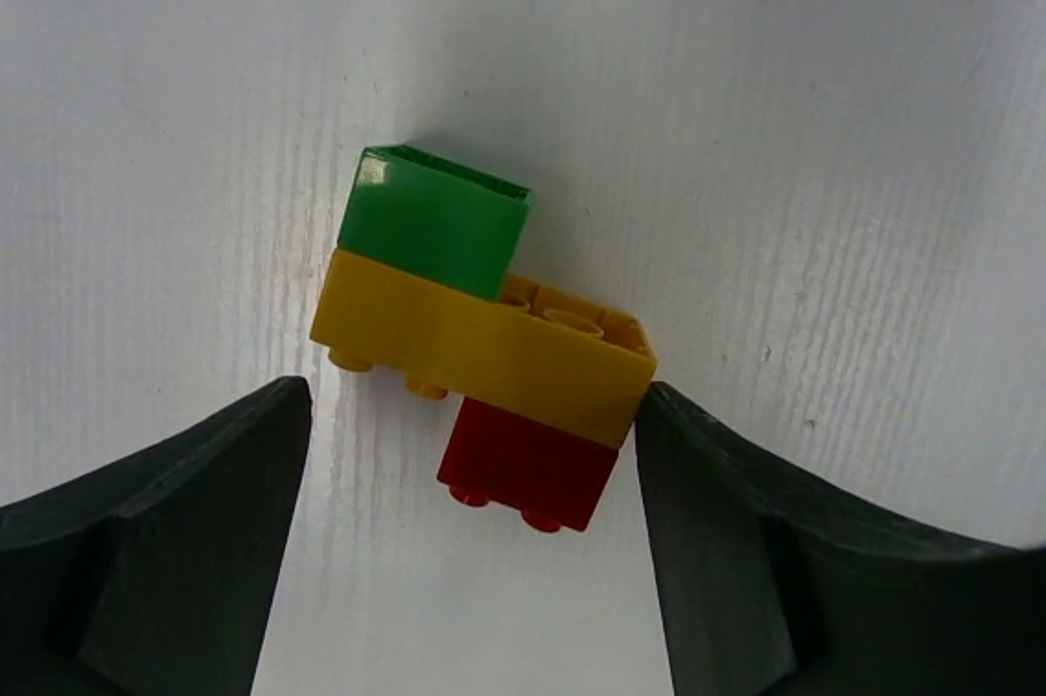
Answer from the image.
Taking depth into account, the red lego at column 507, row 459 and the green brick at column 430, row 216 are 49 millimetres apart.
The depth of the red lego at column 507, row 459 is 141 millimetres.
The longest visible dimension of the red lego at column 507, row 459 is 32 millimetres.
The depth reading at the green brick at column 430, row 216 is 130 millimetres.
